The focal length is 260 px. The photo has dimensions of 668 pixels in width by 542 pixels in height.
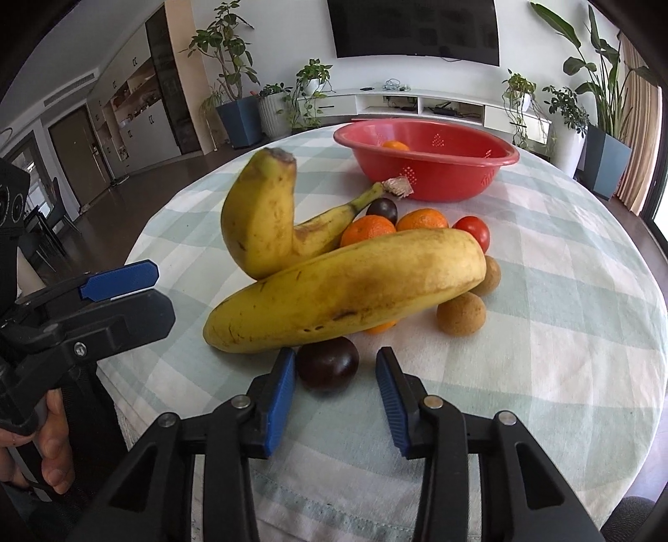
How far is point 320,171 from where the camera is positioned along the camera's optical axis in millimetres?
298

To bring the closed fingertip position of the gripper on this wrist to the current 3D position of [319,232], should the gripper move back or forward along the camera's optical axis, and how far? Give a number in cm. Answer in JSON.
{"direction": "forward", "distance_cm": 3.2}

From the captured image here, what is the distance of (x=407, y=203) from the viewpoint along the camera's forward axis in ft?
0.73

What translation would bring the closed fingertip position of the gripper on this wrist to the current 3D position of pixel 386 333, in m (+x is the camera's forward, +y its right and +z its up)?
(0.008, 0.027, 0.012)

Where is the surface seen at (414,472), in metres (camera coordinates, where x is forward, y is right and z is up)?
(0.084, 0.034, -0.078)

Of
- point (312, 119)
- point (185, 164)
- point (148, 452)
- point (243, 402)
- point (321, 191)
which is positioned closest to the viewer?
point (148, 452)

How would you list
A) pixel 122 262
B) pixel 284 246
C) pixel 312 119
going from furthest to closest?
pixel 312 119 → pixel 122 262 → pixel 284 246

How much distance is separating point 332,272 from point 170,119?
3.55 meters

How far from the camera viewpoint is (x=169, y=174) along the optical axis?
225.9 cm

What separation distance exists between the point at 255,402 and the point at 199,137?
3.18m

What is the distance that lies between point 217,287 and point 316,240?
0.282 feet

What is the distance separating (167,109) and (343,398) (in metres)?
3.57

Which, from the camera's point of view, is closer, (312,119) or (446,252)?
(446,252)

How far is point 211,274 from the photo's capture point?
0.19m

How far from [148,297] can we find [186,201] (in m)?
0.31

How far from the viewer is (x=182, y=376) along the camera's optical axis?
0.13m

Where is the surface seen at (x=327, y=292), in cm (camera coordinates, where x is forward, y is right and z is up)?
(8.9, -0.3, -0.1)

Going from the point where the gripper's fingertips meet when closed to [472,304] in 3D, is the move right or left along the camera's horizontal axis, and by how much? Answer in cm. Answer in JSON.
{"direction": "right", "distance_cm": 6.8}

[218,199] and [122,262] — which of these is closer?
[218,199]

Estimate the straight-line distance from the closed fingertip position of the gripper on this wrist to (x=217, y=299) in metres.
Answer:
0.10

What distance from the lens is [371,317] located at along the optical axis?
9.0 centimetres

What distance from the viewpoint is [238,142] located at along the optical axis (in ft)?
6.94

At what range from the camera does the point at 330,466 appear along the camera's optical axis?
9.1cm

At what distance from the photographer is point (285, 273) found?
0.325 feet

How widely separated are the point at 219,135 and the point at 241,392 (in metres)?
3.11

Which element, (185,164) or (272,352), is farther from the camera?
(185,164)

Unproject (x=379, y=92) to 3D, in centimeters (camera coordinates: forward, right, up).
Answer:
(148.3, 33.3, 147.7)
